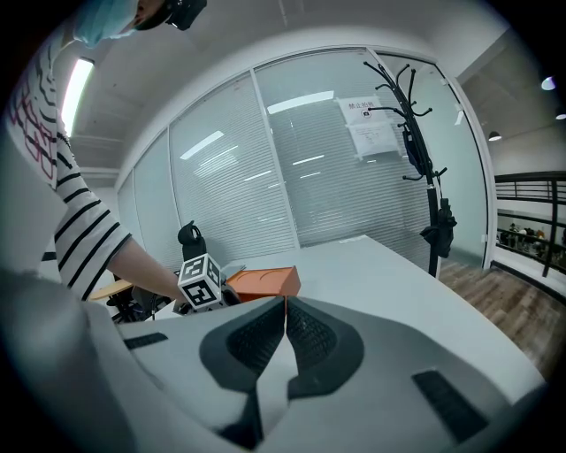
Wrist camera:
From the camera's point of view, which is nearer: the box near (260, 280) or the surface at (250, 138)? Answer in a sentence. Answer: The box near (260, 280) sits closer.
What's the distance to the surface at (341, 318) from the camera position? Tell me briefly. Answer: Estimated at 6.2 centimeters.
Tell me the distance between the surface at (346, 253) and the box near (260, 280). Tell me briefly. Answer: Straight line: 44.2 centimeters.
